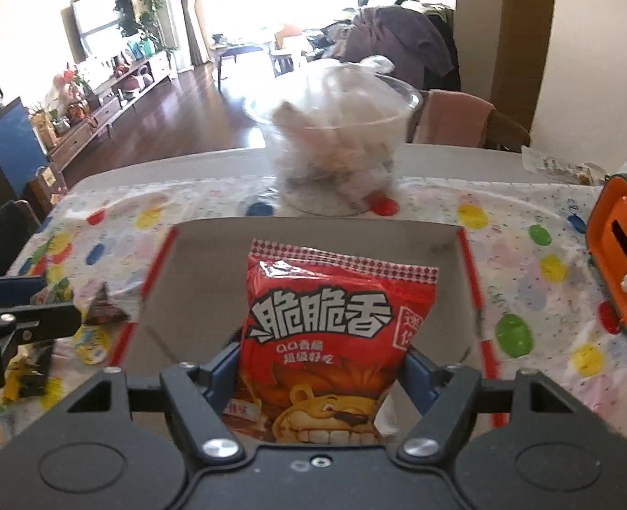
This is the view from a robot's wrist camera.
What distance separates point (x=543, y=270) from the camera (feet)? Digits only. 1.2
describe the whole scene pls A dark gripper is holding a red snack bag over a grey tray with red edges on a dotted tablecloth. A clear container with plastic bags in it sits behind the tray. Further back is a bright room with a wood floor, a long low cabinet and a chair piled with clothes.
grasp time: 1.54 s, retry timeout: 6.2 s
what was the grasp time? The grasp time was 1.54 s.
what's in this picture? A gripper holds a red snack bag with a cartoon lion on it, above a table with a polka-dot cover.
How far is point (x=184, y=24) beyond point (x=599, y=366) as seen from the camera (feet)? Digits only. 11.2
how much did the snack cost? Can't tell from the photo.
